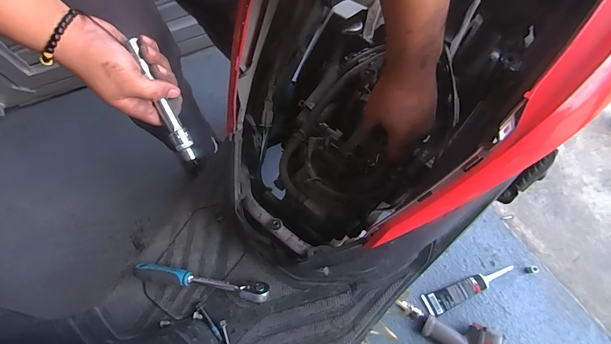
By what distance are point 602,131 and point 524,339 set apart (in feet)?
2.197

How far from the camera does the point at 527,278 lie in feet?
2.803

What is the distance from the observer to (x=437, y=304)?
2.714ft

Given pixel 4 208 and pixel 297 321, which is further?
pixel 4 208

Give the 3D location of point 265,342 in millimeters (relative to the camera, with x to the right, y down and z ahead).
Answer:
(-66, 286, 559)

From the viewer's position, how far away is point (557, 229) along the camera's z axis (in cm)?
89.8

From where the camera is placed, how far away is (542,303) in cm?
83.7

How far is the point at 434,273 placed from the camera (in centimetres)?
87.4

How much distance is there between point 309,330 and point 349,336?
0.215 feet

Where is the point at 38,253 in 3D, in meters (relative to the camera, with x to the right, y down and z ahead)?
(-0.716, 0.219, 0.898)

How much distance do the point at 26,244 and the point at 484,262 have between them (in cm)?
123.1

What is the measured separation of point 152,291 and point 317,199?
1.170 feet

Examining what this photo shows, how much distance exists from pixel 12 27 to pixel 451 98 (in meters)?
0.554

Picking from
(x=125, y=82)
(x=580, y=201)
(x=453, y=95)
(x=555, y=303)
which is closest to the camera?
(x=125, y=82)

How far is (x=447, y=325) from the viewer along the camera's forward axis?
0.803 metres

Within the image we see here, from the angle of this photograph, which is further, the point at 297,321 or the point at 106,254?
the point at 106,254

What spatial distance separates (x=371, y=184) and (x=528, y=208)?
26.59 inches

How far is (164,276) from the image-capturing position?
1.900ft

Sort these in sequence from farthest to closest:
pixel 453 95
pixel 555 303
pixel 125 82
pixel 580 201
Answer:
pixel 580 201 > pixel 555 303 > pixel 453 95 > pixel 125 82

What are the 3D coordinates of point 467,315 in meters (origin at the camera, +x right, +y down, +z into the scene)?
(0.406, 0.358, 0.835)

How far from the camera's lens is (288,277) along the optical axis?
57.6 cm

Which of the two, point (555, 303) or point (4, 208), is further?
point (4, 208)

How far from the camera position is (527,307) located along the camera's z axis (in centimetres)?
83.8
